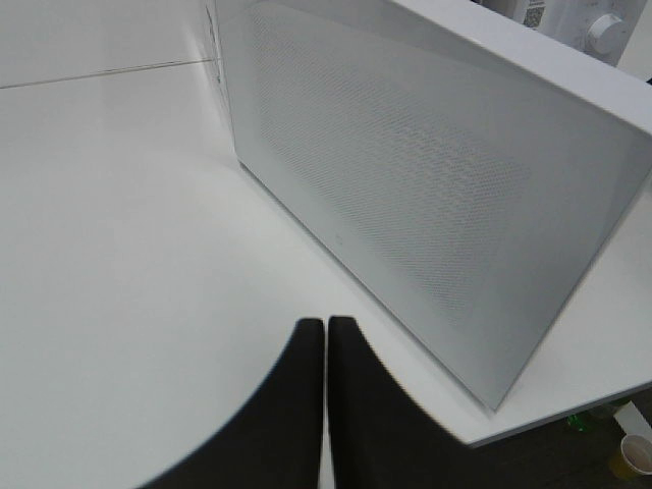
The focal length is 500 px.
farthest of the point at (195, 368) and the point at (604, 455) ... The point at (604, 455)
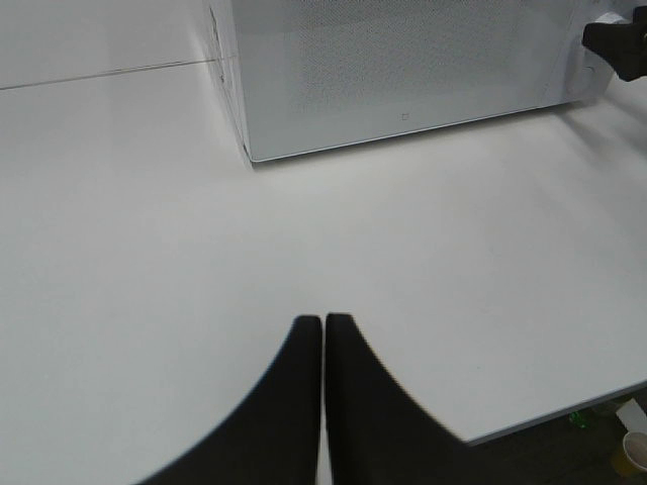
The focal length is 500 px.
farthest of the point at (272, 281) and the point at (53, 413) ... The point at (272, 281)
